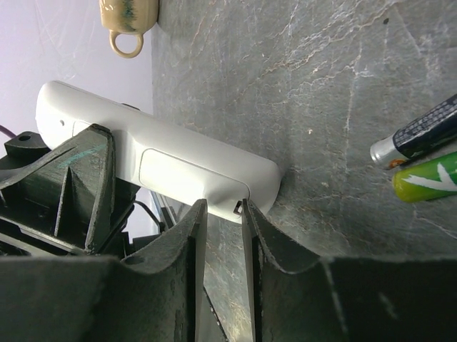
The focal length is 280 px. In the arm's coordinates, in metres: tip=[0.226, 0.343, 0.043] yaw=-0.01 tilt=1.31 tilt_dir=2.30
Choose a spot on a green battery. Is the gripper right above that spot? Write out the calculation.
Green battery: at (432, 179)
Going straight down, the gripper lands at: (223, 205)
Error right in the picture ≈ 0.091 m
Error up in the picture ≈ 0.022 m
Picture right, in the arm's axes = (cos(yaw), sin(yaw)) = (cos(-0.01), sin(-0.01)) = (1.000, -0.010)
Picture up, in the arm's axes = (-sin(yaw), cos(yaw)) = (0.010, 1.000)
Move = error right × picture right + error up × picture up = 0.091 × (1.000, -0.010) + 0.022 × (0.010, 1.000) = (0.091, 0.021) m
Target = tip + move = (0.226, 0.343) + (0.091, 0.021) = (0.317, 0.364) m
Length of the move = √(0.091² + 0.021²) = 0.093 m
Lined up (within 0.02 m)? 0.093 ≥ 0.02, so no
